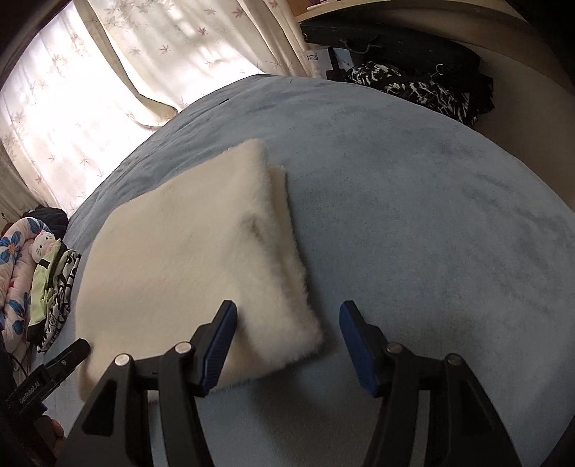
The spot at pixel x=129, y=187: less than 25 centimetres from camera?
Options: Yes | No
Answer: No
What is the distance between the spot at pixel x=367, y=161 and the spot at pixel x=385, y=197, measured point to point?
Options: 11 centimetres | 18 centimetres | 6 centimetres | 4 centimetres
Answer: 6 centimetres
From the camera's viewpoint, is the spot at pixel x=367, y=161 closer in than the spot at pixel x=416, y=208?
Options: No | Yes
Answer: No
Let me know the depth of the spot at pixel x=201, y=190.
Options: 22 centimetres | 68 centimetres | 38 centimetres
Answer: 22 centimetres
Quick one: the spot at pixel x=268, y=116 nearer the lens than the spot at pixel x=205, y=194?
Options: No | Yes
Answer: No
